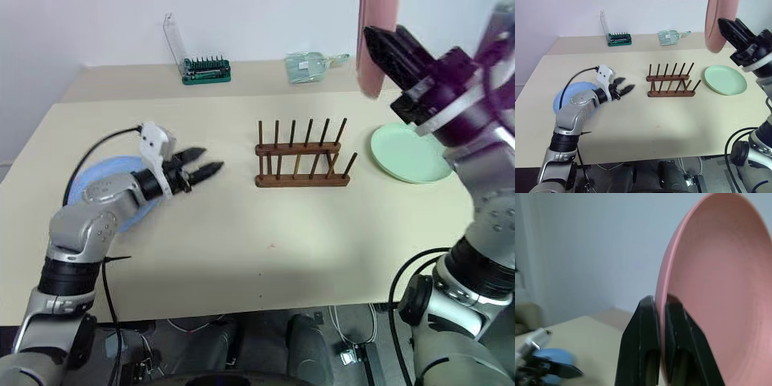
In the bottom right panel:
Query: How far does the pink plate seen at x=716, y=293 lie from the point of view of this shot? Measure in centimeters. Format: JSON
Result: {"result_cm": 14.6}
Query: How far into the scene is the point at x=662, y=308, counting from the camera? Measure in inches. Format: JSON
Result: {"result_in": 2.9}
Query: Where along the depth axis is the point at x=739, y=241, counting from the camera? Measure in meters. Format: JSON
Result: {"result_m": 0.156}
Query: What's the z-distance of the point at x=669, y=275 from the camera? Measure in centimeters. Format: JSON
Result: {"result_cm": 7.6}
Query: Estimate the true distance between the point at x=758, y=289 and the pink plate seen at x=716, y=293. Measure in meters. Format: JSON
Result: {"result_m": 0.070}
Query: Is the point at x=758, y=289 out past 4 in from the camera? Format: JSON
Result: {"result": true}
